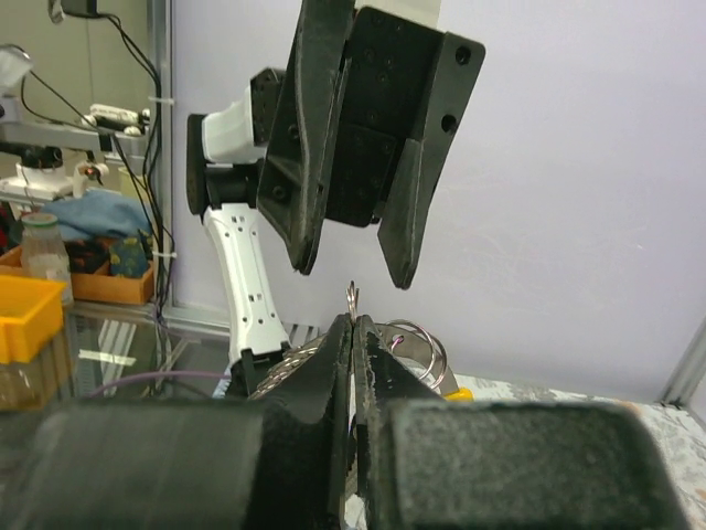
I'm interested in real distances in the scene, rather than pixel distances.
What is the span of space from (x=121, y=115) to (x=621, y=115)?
5.603 feet

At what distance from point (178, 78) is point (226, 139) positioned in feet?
0.92

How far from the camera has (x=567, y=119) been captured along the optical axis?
667 mm

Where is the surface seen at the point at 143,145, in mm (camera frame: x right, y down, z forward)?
(-341, -200, 687)

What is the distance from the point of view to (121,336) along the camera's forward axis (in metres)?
0.72

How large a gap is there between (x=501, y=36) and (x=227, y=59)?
1.337ft

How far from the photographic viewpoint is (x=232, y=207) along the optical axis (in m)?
0.54

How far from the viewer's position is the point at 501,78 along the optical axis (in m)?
0.65

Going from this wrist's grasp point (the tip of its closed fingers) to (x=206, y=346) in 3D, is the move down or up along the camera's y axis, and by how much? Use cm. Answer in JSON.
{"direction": "down", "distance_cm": 11.4}

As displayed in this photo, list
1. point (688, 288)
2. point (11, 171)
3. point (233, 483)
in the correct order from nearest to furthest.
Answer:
point (233, 483)
point (688, 288)
point (11, 171)

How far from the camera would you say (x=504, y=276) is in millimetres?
780

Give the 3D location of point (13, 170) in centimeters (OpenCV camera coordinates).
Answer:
(-98.4, -28.5, 122.4)

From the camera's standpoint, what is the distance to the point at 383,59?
0.20 m

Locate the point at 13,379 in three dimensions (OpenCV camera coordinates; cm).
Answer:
(-47.7, 15.2, 59.3)

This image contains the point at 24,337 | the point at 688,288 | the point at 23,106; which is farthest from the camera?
the point at 688,288

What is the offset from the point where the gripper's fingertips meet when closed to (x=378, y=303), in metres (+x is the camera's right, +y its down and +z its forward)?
(0.042, 0.043, 0.663)

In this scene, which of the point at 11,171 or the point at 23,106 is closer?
the point at 23,106

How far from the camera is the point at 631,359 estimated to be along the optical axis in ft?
2.75

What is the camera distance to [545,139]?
68.0cm

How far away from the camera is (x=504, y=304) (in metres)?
0.80

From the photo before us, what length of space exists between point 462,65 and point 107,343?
2.331 feet

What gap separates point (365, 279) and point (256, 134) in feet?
1.48

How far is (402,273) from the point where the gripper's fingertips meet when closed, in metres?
0.03

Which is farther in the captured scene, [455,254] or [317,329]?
[317,329]

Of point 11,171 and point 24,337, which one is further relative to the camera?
point 11,171

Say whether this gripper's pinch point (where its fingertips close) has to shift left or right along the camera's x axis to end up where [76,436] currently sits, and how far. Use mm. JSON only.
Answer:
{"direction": "left", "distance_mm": 21}

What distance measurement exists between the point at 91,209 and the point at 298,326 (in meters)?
0.53
